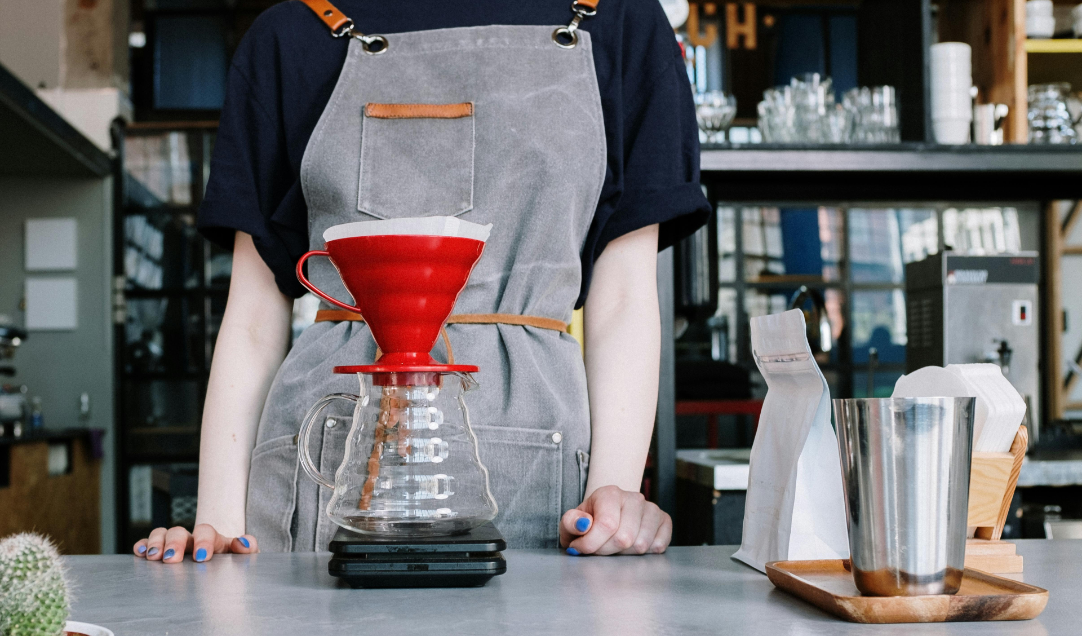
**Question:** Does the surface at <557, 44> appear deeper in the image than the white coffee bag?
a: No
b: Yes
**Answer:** b

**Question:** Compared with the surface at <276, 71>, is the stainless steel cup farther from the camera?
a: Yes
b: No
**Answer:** b

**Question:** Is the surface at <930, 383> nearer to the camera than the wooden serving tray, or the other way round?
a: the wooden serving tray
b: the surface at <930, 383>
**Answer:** a

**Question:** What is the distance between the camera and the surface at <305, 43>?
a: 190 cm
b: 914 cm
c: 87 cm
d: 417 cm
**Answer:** a

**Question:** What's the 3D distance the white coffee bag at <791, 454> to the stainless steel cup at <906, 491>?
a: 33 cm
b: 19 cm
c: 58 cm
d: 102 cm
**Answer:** b

